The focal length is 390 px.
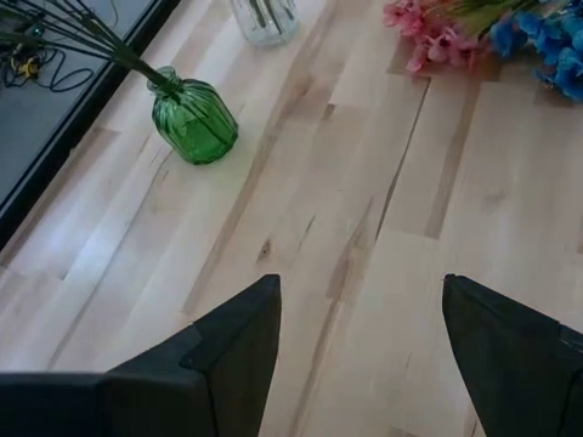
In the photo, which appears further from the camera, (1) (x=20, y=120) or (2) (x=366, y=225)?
(1) (x=20, y=120)

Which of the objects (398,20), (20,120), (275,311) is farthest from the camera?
(20,120)

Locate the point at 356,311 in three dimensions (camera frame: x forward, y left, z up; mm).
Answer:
(273, -46, -65)

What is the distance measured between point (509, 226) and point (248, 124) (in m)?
0.253

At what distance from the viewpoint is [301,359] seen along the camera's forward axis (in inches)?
10.64

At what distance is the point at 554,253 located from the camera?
246mm

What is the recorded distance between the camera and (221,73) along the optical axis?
44.1 centimetres

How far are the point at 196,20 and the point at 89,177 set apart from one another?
239 millimetres

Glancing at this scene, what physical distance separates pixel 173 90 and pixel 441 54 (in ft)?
0.774

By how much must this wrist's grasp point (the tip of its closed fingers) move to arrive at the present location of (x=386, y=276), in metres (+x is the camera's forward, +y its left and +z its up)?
(0.169, -0.048, -0.021)

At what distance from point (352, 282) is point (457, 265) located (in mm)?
74

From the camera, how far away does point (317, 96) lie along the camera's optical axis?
38.0 cm

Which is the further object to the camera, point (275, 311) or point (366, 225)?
point (366, 225)

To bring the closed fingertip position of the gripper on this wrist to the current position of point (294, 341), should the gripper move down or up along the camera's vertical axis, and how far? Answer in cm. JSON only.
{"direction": "down", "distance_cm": 6.7}

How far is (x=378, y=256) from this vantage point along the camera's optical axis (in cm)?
28.6

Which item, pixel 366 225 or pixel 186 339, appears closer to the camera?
pixel 186 339

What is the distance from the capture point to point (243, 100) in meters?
0.410

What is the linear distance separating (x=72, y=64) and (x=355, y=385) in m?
2.499

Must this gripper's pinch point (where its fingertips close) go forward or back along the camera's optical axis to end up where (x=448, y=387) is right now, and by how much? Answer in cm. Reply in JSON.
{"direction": "forward", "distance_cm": 12.4}

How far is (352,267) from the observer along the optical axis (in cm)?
28.8

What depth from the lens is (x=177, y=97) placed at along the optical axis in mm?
343

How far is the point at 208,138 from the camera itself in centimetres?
36.5

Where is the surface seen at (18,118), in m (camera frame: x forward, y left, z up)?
(2.137, 1.389, 0.513)

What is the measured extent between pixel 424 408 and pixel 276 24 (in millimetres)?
385

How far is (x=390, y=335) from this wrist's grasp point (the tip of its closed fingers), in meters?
0.167

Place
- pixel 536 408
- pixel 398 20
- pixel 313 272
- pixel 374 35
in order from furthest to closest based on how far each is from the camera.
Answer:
pixel 374 35
pixel 398 20
pixel 313 272
pixel 536 408

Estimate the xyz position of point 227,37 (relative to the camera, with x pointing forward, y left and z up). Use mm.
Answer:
(469, 74, 213)
